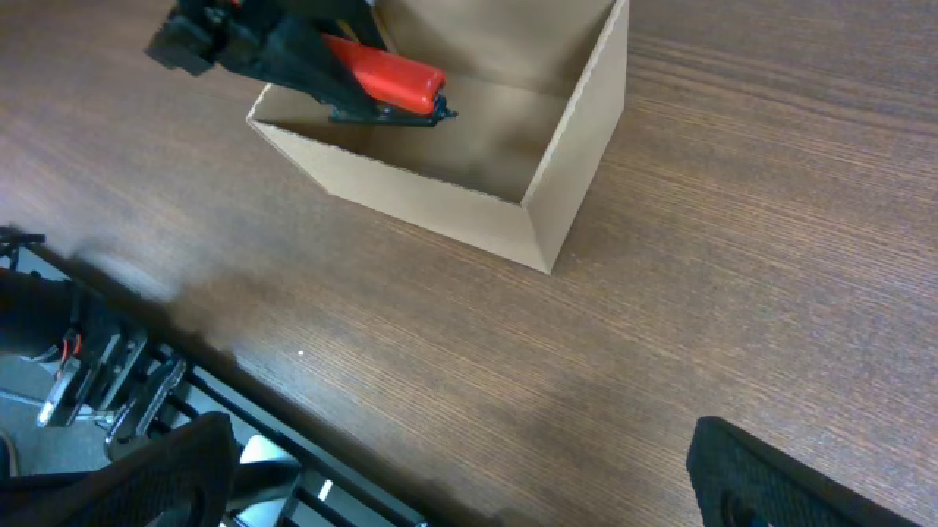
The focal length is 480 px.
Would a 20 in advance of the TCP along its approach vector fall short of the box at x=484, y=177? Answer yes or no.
No
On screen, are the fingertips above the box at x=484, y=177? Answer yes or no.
No.
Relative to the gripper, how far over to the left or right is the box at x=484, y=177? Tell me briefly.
Looks like 0.5 in to the right.
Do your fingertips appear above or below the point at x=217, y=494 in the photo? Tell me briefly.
In the photo, the fingertips are above the point at x=217, y=494.
